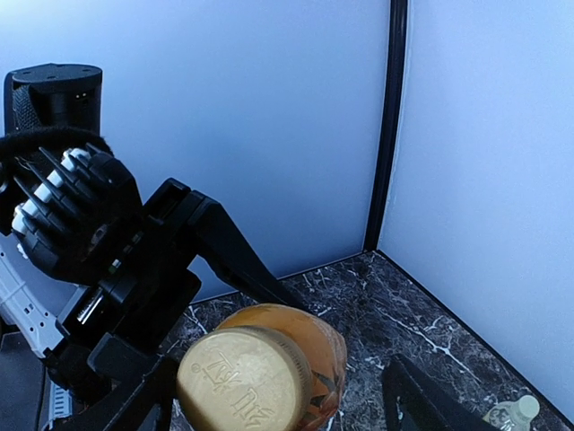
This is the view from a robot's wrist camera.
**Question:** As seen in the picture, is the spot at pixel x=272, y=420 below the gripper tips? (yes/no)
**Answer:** yes

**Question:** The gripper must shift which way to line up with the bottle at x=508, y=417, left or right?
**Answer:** right

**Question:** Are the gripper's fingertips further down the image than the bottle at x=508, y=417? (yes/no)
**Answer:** no

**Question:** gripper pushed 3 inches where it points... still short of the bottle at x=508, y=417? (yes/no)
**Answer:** no

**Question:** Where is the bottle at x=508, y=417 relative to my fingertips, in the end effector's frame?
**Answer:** right 10.1 inches, down 8.4 inches, forward 1.8 inches

